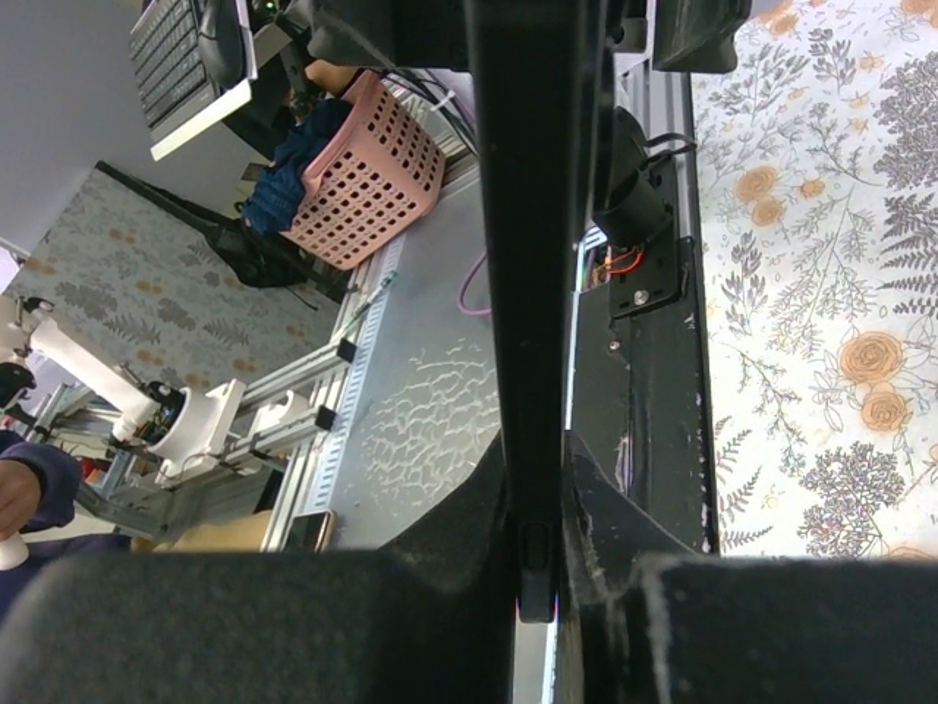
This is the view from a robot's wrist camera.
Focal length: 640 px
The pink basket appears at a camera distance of 90 cm.
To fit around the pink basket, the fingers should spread 17 cm.
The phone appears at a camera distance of 71 cm.
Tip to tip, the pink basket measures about 27 cm.
